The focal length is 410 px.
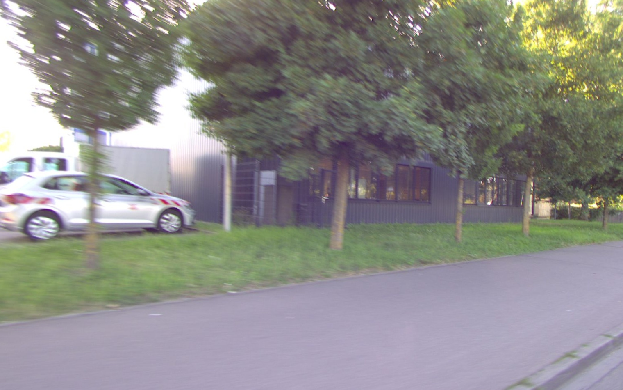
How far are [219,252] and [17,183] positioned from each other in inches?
179

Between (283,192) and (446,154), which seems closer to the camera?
(446,154)

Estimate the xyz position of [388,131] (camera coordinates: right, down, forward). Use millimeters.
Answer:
(1128, -887, 5882)

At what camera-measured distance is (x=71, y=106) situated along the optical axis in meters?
5.46

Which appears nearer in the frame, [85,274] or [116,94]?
[85,274]

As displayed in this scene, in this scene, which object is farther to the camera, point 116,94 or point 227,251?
point 227,251

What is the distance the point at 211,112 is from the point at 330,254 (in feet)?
11.8

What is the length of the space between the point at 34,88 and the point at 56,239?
317cm

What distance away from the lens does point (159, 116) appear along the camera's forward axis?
6.04 m

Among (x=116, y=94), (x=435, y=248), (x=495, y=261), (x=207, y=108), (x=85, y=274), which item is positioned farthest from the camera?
(x=435, y=248)

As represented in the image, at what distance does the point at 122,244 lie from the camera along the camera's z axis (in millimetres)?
7843

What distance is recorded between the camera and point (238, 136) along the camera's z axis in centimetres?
666

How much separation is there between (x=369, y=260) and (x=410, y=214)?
10.9m

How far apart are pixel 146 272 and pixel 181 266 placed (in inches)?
24.1

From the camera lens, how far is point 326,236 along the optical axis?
9.96 m

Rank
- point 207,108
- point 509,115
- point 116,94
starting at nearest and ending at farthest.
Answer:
point 116,94, point 207,108, point 509,115

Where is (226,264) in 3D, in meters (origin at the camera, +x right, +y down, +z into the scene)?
(-1.42, 1.12, 6.89)

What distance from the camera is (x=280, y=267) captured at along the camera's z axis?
22.7ft

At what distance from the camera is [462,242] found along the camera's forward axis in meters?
11.3

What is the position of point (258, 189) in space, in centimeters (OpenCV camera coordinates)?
(-141, -13, 1100)

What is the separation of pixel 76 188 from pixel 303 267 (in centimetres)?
629

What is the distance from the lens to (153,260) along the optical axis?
6.69 metres

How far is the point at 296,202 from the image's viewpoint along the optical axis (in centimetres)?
1303
